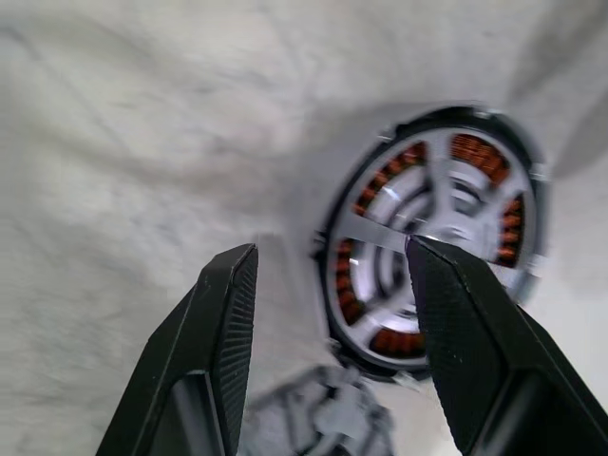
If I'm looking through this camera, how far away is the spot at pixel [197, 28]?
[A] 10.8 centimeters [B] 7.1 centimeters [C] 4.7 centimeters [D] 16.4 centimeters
[A] 10.8 centimeters
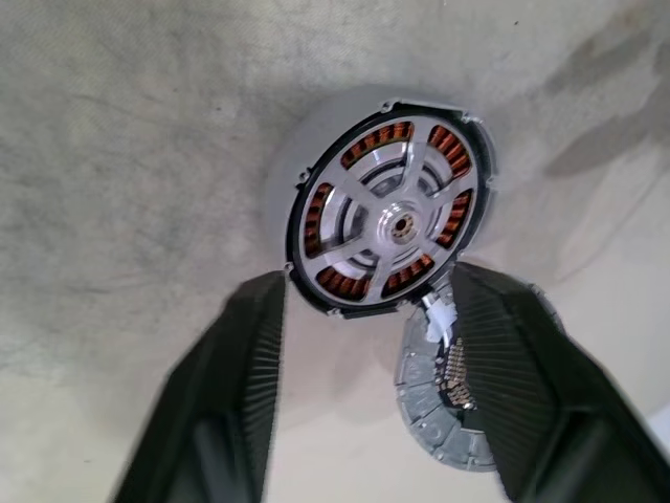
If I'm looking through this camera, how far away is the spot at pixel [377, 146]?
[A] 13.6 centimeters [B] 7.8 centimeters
[A] 13.6 centimeters
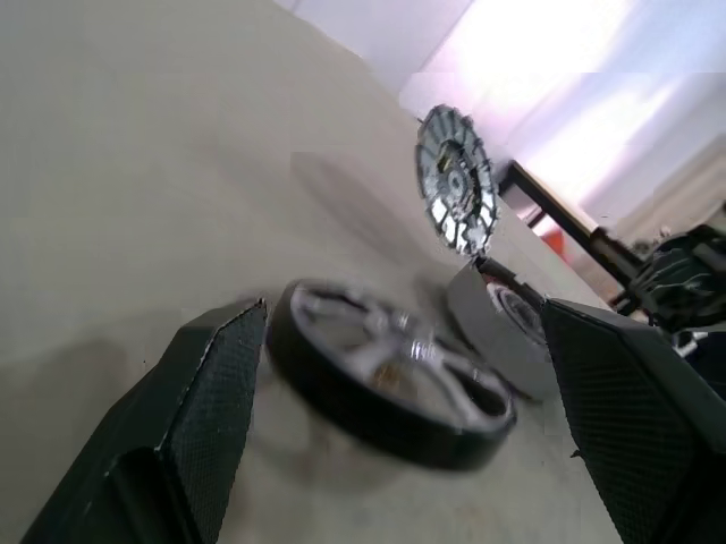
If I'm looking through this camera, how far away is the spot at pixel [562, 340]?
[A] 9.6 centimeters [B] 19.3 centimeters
[A] 9.6 centimeters
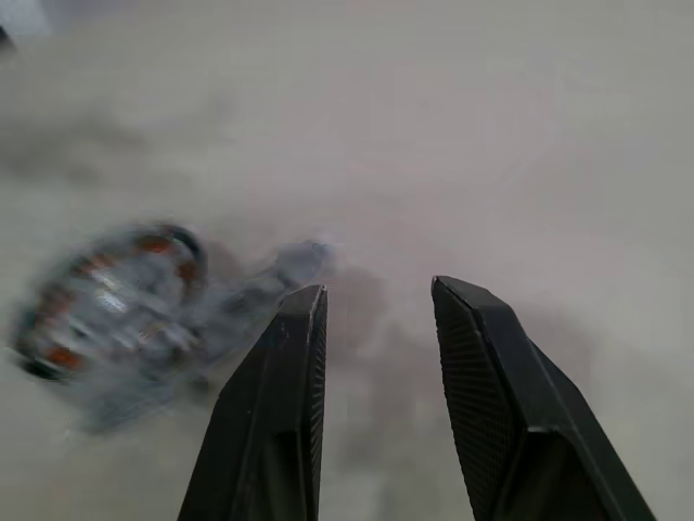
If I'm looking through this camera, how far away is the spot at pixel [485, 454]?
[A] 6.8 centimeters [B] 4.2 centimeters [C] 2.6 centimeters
[A] 6.8 centimeters
